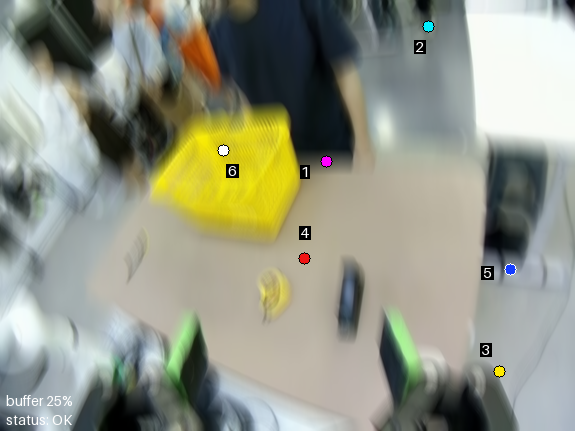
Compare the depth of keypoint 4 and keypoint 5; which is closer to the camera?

Pretty sure it's keypoint 4.

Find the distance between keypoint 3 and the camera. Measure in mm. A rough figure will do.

The depth is 1088 millimetres.

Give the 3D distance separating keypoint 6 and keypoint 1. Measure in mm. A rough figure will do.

About 357 millimetres.

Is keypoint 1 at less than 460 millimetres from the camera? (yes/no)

No

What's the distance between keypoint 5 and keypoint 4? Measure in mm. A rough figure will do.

Straight line: 1163 millimetres.

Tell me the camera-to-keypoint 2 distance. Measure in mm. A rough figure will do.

It's about 2831 millimetres away.

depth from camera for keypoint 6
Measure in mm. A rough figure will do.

It's 933 millimetres away.

